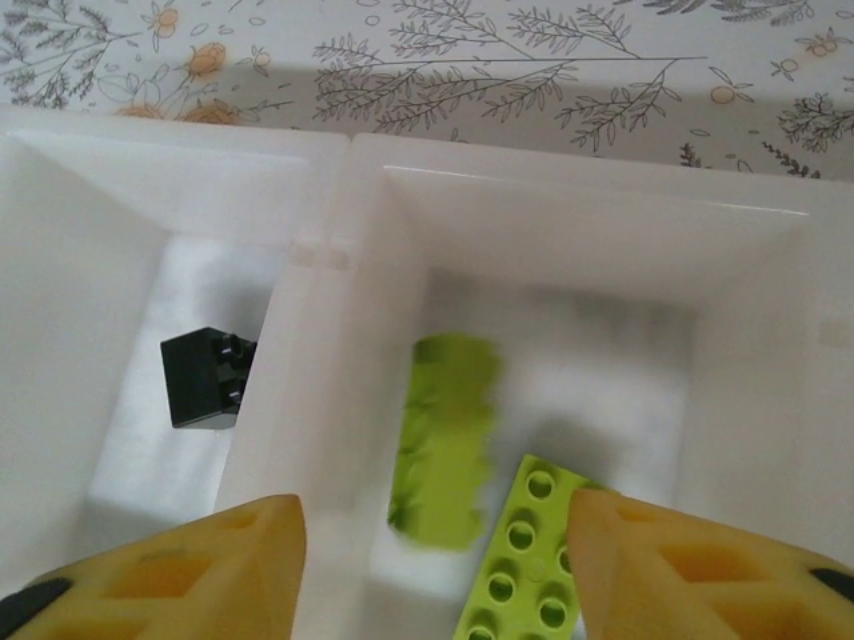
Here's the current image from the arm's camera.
Q1. Looking down the gripper's axis, how far ahead of the tips is the long lime brick seen at (523, 567)? Round it.
A1. 0.04 meters

Q2. In the hand cam, gripper up or down to aim squarely at the long lime brick seen at (523, 567)?
A2. down

Q3. Before grasping the long lime brick seen at (523, 567), does the gripper need to go left? Write 1 for yes and 0 for no.
A3. 0

Q4. How far forward must the end effector still travel before its fingertips draw level with the blurred lime brick seen at (447, 440)? Round it.
A4. 0.07 meters

